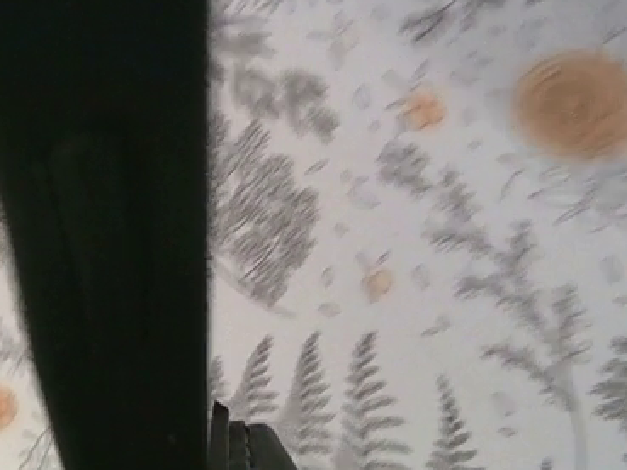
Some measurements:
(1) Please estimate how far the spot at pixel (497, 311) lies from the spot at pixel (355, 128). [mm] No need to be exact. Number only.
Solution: 83
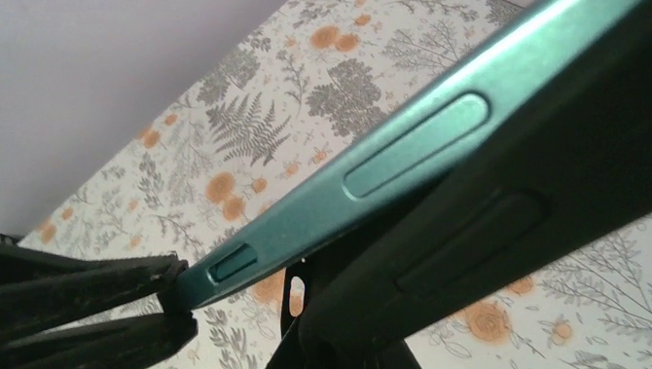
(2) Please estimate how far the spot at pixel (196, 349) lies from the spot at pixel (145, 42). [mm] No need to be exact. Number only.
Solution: 437
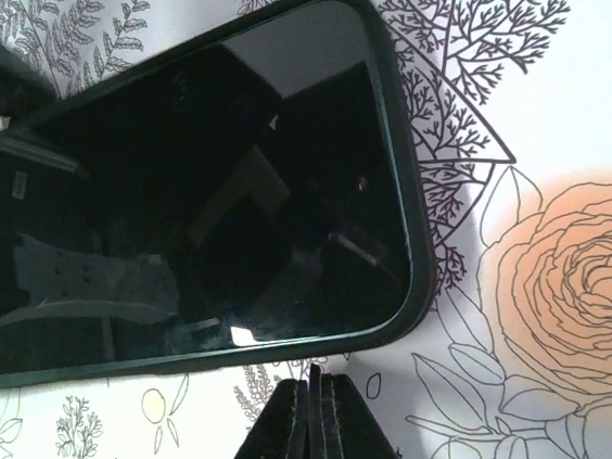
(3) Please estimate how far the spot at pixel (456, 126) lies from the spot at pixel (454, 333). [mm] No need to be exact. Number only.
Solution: 41
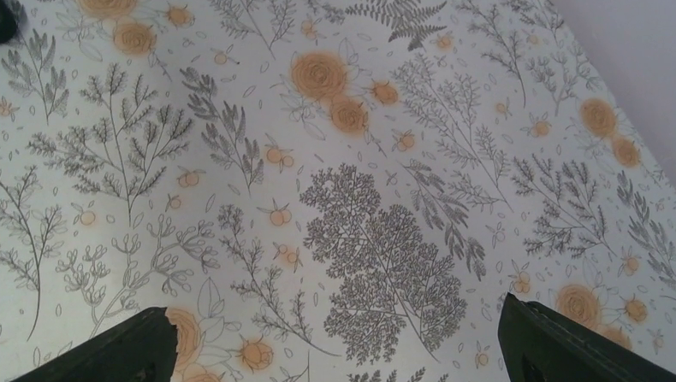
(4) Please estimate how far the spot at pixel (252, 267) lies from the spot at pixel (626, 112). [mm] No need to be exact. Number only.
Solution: 382
